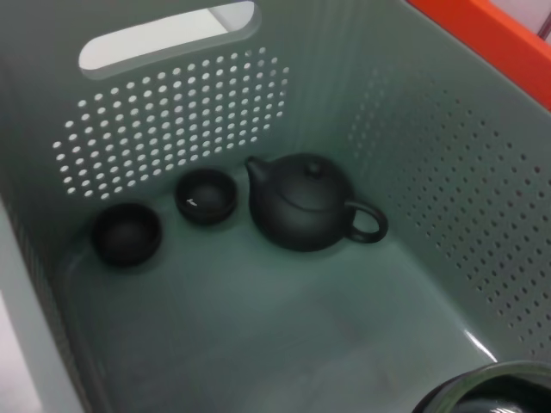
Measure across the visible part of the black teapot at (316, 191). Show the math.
Real size ≈ 6.9 cm
Endpoints: (313, 154), (321, 249)
Apparent size = √((321 - 313)² + (249 - 154)²) = 95 px
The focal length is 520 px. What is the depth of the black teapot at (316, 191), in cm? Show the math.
Depth = focal length · real size / apparent size = 520 · 6.9 / 95 = 37.8 cm
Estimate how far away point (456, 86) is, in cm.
30.0
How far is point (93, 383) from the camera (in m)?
0.310
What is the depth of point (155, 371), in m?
0.321
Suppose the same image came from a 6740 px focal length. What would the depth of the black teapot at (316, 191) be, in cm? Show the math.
Depth = focal length · real size / apparent size = 6740 · 6.9 / 95 = 489.5 cm
